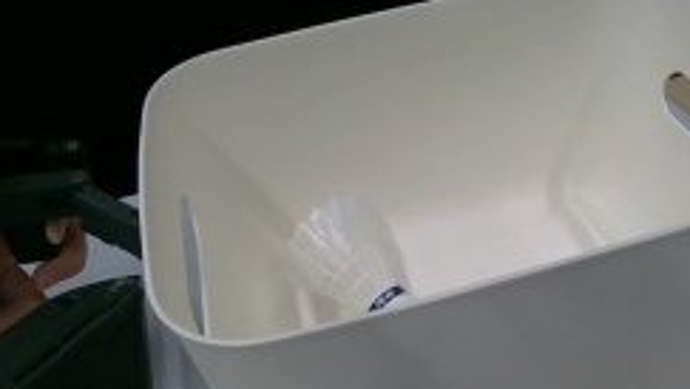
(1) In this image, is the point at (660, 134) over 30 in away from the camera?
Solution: Nope.
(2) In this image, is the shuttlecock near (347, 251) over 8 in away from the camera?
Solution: Yep.
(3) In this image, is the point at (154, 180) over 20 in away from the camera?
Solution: Nope.
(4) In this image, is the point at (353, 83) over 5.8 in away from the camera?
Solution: Yep.
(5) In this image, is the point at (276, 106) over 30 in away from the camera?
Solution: Nope.
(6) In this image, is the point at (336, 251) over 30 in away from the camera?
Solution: Nope.
